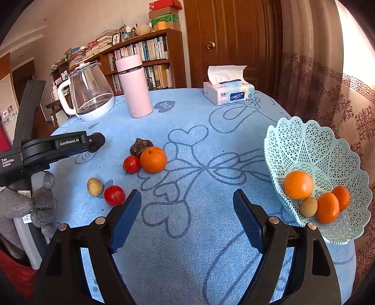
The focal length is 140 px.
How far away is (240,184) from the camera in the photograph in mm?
181

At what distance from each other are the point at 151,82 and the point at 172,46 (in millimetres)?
398

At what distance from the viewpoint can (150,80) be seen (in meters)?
1.17

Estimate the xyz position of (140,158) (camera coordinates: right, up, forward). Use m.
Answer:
(-0.066, -0.006, 0.201)

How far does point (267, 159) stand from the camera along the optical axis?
0.14 m

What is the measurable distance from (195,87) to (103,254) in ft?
4.49

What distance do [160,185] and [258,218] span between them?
0.467ft

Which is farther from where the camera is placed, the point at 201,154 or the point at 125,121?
the point at 125,121

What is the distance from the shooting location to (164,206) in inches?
6.58

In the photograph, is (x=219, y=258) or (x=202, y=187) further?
(x=202, y=187)

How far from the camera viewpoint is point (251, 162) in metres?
0.21

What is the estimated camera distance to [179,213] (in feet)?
0.52

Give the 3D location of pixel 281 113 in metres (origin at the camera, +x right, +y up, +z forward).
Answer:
(0.253, 0.108, 0.312)

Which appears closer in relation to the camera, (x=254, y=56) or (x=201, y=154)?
(x=201, y=154)

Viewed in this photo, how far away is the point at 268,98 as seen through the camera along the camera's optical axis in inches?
14.90

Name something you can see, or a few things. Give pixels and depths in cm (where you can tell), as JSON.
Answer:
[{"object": "chestnut", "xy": [141, 146], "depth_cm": 22.0}, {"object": "longan", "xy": [94, 186], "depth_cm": 17.3}, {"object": "mint basket", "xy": [311, 145]}]

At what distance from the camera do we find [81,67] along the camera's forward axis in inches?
11.55

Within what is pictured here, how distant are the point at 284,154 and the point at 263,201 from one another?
9.1 centimetres
